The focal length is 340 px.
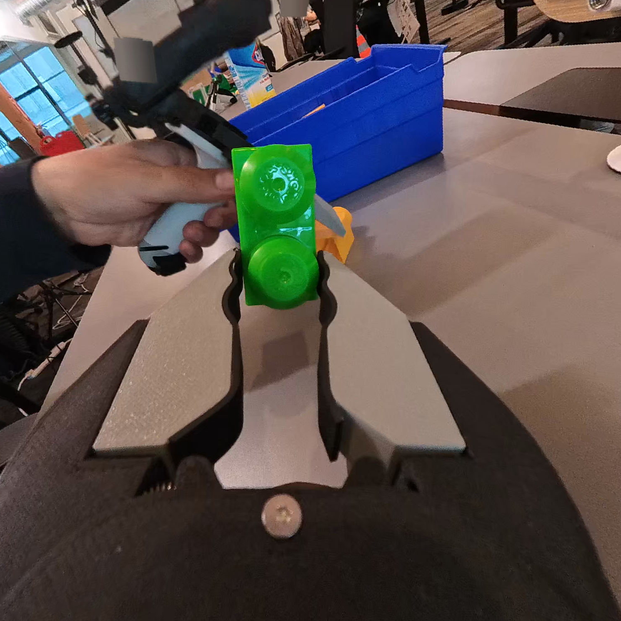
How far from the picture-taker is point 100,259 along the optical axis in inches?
10.69

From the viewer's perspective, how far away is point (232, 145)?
201mm

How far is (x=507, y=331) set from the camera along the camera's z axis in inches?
8.13

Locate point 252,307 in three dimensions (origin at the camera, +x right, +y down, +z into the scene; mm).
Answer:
(-56, -4, 312)

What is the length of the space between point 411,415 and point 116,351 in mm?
70

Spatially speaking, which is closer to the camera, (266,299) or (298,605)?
(298,605)

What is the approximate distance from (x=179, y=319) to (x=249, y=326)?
202mm

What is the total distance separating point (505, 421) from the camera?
73 millimetres

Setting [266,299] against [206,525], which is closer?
[206,525]

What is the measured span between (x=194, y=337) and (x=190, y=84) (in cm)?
194.9

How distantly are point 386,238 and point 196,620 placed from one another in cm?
29.8

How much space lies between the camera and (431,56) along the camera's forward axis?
336 mm

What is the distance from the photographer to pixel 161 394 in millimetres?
72

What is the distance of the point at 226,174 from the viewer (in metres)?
0.212

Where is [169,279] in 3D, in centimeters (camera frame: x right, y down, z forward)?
(-18.4, -4.2, 41.9)

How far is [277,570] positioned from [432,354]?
2.29 inches

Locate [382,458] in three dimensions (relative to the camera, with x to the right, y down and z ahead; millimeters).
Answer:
(13, 27, 68)

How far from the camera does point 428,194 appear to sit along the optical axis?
33.4 cm

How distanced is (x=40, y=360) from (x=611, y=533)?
2399 mm

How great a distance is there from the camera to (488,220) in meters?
0.278
